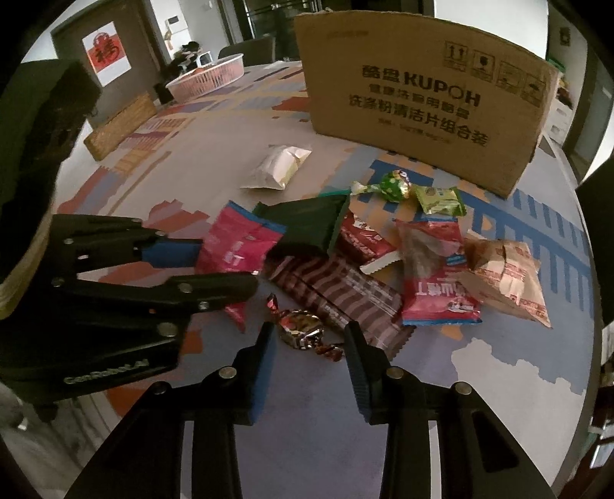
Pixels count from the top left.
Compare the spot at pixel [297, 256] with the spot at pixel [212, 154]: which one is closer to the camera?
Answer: The spot at pixel [297, 256].
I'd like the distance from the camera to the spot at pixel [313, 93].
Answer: 0.200 m.
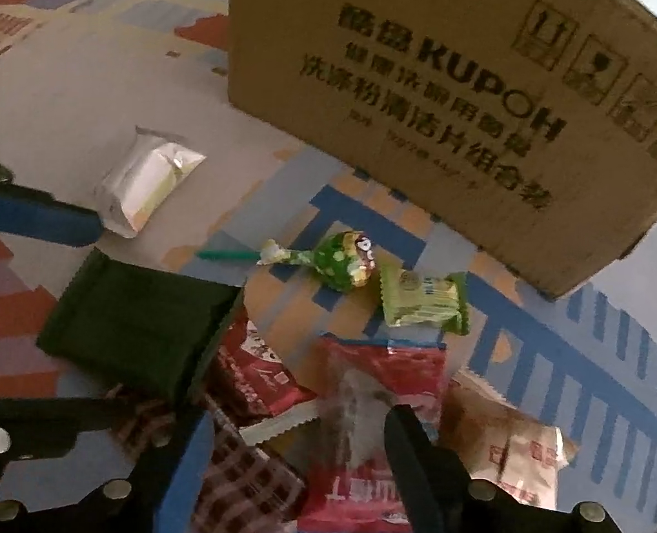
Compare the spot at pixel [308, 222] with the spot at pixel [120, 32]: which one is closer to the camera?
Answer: The spot at pixel [308, 222].
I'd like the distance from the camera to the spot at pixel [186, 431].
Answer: 0.088 m.
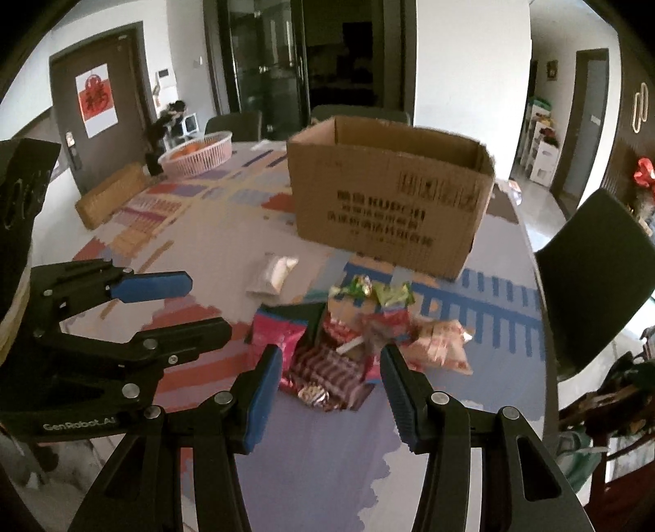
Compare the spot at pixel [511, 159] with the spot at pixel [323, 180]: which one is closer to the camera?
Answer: The spot at pixel [323, 180].
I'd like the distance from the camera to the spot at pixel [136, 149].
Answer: 1.590 m.
